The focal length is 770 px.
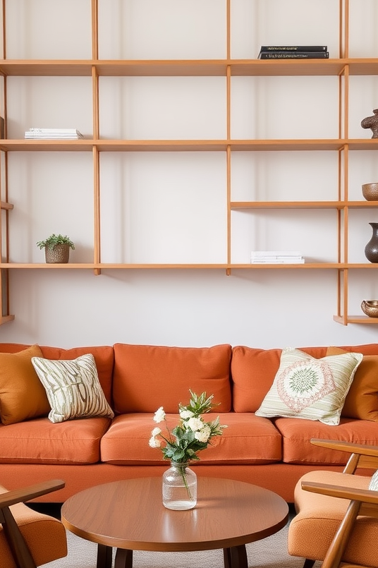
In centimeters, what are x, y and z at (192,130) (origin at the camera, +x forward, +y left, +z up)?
(483, -2, 95)

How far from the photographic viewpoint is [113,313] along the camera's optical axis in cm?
485

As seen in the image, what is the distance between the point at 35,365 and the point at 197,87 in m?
2.00

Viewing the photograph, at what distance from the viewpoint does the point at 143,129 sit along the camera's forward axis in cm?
483

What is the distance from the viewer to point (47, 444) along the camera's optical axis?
149 inches

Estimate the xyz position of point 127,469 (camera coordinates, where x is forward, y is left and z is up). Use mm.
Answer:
(3806, 305, -927)

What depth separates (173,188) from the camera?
4.84 metres

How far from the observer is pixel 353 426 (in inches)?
154

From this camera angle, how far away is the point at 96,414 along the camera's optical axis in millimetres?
4143

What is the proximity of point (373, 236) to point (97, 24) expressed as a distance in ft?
6.86

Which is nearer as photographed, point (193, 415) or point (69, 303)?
point (193, 415)

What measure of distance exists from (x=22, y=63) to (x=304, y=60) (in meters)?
1.62

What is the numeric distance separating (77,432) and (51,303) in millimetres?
1224

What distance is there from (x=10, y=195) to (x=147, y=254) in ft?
3.05

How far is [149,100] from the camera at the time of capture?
4.83 meters

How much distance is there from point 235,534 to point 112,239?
2.61 m

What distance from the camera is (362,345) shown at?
4577 mm

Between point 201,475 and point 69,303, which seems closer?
point 201,475

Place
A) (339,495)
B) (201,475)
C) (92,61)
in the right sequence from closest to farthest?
(339,495) < (201,475) < (92,61)

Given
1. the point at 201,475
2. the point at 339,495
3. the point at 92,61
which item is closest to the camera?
the point at 339,495

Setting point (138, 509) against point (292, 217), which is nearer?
point (138, 509)

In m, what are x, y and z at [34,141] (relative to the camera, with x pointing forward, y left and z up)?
(4.48, 0.89, 0.82)

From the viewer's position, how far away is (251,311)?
4.85 metres
